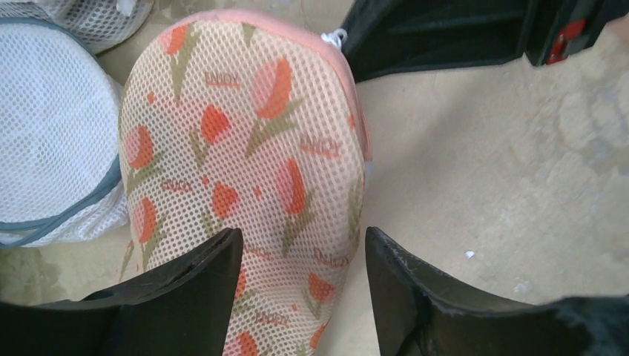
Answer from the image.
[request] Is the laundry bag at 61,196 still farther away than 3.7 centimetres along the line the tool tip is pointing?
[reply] Yep.
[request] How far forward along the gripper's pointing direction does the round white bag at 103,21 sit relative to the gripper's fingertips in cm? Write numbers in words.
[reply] Nineteen centimetres.
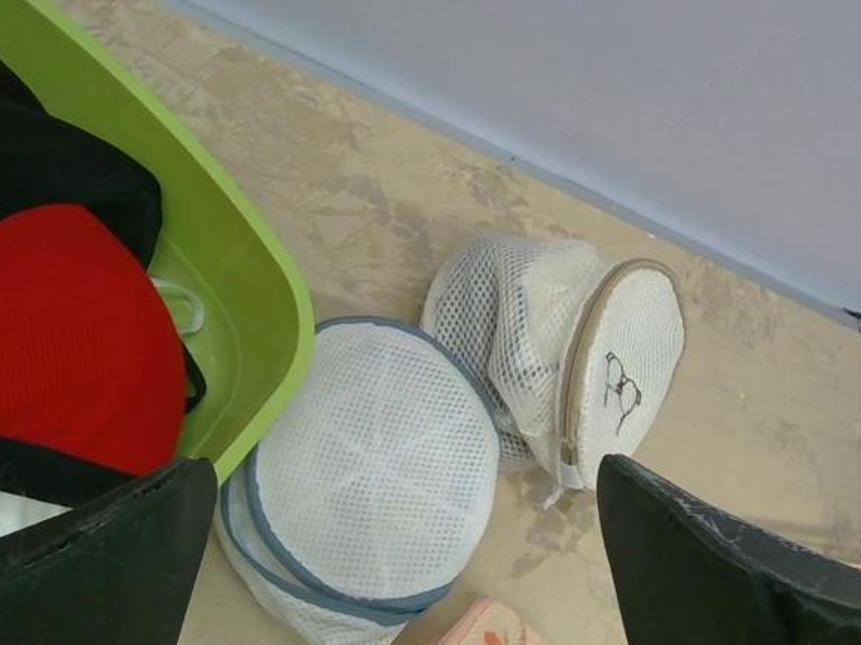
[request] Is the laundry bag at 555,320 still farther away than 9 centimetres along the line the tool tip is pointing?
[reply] Yep.
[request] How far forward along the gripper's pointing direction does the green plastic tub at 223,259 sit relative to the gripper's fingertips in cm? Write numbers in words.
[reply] Nineteen centimetres.
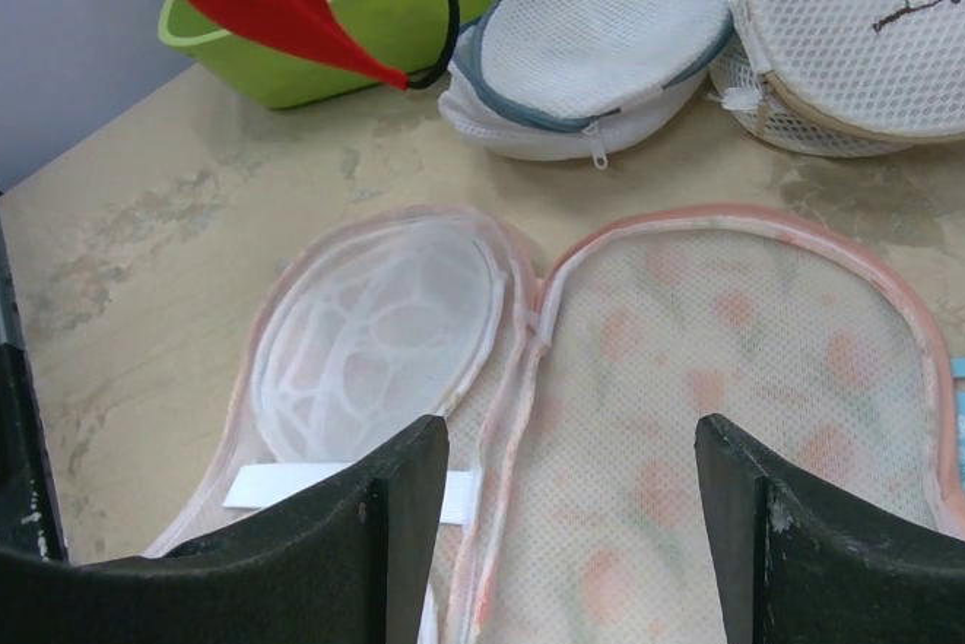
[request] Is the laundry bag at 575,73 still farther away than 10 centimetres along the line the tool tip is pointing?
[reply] Yep.
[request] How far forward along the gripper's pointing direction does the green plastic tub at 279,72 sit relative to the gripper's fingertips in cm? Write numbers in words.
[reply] Thirty-seven centimetres.
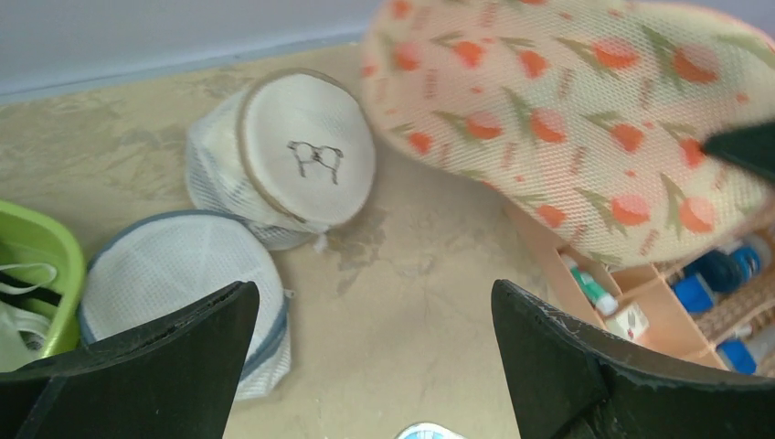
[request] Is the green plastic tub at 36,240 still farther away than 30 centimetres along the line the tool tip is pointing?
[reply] Nope.
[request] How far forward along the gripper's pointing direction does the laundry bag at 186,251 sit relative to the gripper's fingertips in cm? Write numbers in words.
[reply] Fourteen centimetres.
